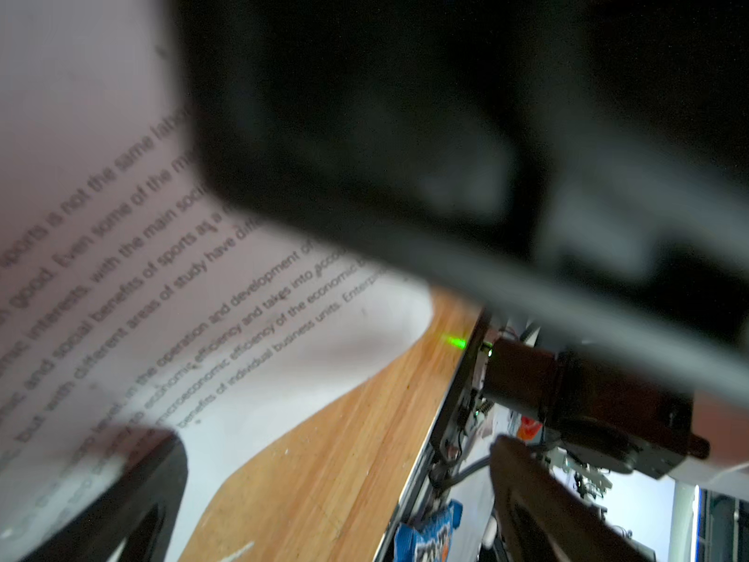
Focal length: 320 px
To have my jaws aim straight at the files at pixel (x=218, y=341), which way in my camera view: up or down?
Answer: up
Is the gripper to the left of the files at pixel (x=218, y=341) in the image? (Y/N)
Answer: N
What about the green glint at pixel (x=454, y=342), within 0.4 meters of the jaw tips? (Y/N)
Answer: Y
Moving forward 0.008 meters along where it's aimed, does the hand stay short of the files at pixel (x=218, y=341)? (Y/N)
Answer: Y
